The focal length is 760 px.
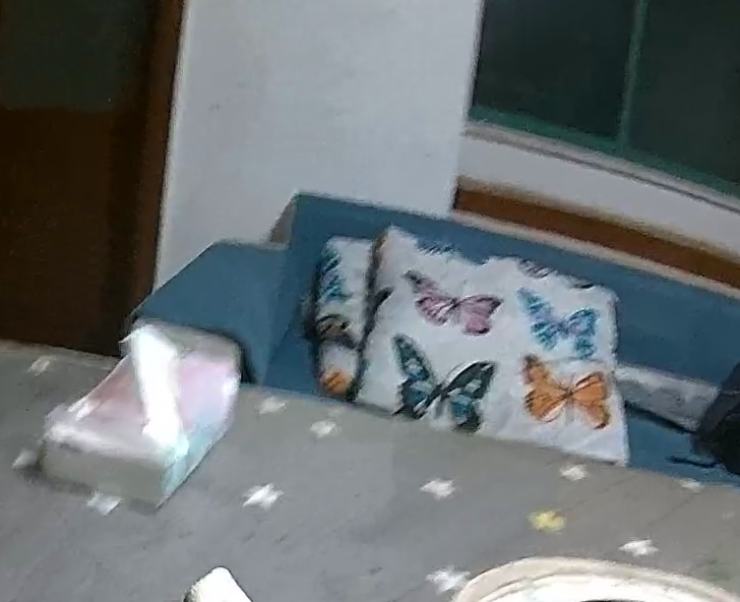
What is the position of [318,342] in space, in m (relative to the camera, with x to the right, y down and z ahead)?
(-0.118, 0.095, 1.740)

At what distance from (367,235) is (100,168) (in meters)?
0.883

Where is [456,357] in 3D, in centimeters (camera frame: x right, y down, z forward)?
(18.3, 11.4, 157.9)

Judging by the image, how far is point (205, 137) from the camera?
202.6cm

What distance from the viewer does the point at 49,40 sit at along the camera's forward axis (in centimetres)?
215.1

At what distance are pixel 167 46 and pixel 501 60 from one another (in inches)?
48.67

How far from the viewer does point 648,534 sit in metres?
0.538

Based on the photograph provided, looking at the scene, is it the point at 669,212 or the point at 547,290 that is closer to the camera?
the point at 547,290

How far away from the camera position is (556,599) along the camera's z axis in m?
0.432

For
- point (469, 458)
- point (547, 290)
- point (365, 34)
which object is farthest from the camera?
point (365, 34)

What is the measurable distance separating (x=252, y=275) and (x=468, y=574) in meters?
1.261

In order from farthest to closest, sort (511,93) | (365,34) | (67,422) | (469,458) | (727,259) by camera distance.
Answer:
(511,93)
(727,259)
(365,34)
(469,458)
(67,422)

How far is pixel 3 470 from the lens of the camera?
16.99 inches

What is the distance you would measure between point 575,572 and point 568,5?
8.399 ft

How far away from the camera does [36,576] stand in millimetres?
338

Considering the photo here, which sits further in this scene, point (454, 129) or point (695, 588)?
point (454, 129)

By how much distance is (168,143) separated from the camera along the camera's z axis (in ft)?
6.635

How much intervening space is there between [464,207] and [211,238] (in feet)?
2.417

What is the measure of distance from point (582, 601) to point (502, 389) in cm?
113.0

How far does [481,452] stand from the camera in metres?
0.624

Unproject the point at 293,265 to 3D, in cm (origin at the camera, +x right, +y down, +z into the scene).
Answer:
(-19.1, -8.8, 190.3)

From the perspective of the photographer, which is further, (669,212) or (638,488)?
(669,212)

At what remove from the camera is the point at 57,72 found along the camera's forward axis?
2.166m
